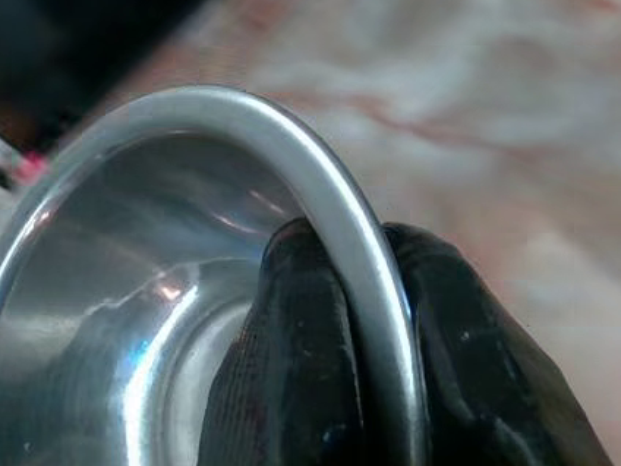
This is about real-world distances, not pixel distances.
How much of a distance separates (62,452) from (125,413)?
0.02 metres

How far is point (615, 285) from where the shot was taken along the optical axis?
0.21 meters

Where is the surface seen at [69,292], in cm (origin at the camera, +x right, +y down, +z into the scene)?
(-5.8, 1.4, 14.1)

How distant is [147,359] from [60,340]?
0.069 ft

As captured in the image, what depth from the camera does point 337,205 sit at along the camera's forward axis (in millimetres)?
77

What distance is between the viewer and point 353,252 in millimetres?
73

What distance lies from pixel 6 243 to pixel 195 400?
5.8 cm

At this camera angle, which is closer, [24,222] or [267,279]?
[267,279]

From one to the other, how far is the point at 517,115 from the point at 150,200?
215 mm

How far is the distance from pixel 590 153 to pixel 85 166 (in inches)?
8.21

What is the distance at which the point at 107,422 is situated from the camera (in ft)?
0.47

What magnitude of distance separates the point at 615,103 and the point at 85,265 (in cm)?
22.9

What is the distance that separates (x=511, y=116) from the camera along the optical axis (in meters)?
0.29

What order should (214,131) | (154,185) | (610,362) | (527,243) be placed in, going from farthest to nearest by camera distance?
(527,243) → (610,362) → (154,185) → (214,131)

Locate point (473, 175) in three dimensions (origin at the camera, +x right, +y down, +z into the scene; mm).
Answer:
(77, -27, 281)

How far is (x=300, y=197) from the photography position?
0.272ft

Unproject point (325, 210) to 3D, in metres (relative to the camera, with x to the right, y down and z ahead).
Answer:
(0.002, -0.003, 0.078)

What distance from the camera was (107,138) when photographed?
11.7 centimetres

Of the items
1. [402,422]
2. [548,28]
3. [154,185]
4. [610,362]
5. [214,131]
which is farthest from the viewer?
[548,28]

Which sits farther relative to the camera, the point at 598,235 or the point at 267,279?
the point at 598,235

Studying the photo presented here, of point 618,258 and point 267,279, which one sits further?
point 618,258

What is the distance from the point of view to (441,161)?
0.30m

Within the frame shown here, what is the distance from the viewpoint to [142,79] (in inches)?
30.30
